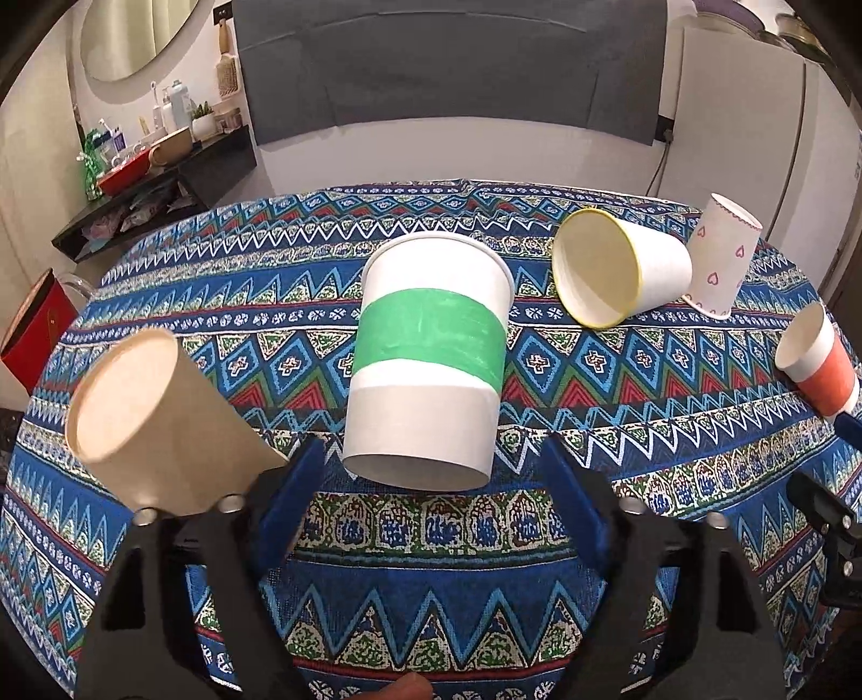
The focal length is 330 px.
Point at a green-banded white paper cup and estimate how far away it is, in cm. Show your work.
Location: (438, 295)
Opposite edges: (354, 351), (502, 369)
Span in the image = sqrt((502 - 354)^2 + (369 - 351)^2) = 149 px
Actual span: about 5.5 cm
Depth = focal length * actual span / span in the image = 330 * 5.5 / 149 = 12.2 cm
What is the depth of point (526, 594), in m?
0.101
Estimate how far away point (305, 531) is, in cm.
12.1
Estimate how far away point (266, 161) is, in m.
0.739
